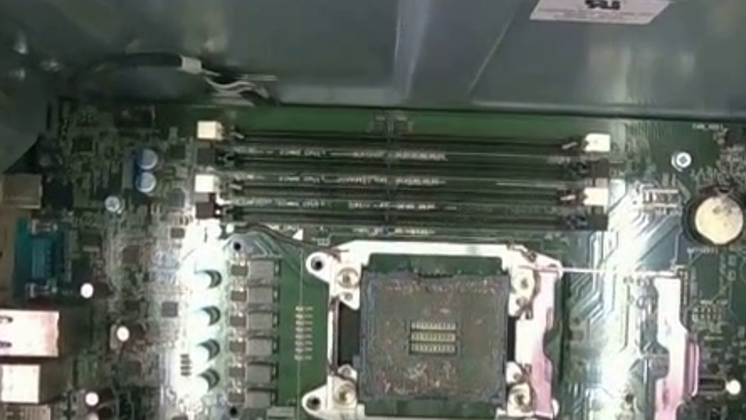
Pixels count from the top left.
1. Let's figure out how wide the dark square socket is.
58 mm
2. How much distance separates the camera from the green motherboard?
269 mm
